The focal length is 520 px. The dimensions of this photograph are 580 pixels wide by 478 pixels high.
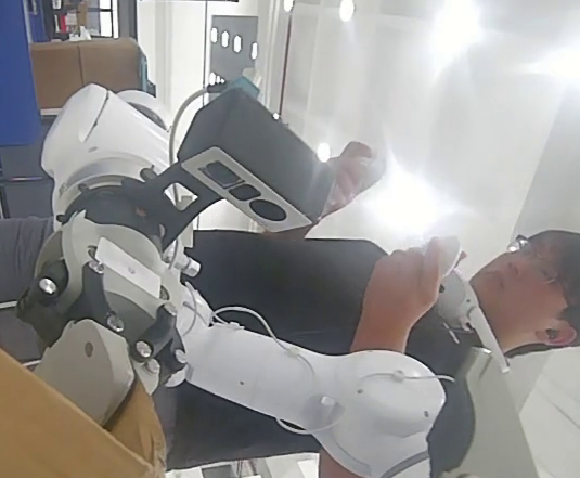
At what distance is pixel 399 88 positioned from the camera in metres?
6.781

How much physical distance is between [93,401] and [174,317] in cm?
7.3

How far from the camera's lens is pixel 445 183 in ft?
20.760

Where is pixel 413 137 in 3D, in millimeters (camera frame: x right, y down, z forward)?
(1414, -1160, 6651)

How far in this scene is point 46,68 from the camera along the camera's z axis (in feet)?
2.441

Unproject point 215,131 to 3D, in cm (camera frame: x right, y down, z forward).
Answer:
(-3.0, -4.3, 21.5)

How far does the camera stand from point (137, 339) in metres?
0.244

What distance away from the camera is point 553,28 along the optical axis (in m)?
5.483

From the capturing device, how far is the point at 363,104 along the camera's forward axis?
7.208 metres

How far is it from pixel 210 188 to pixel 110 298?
7.0 centimetres

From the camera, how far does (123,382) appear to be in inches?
7.46

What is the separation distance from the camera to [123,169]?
31.3cm

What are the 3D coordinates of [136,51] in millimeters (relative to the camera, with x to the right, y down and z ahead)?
(-228, -278, 794)

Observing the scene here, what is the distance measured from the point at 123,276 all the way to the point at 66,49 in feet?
2.070

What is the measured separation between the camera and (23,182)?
3.740 metres
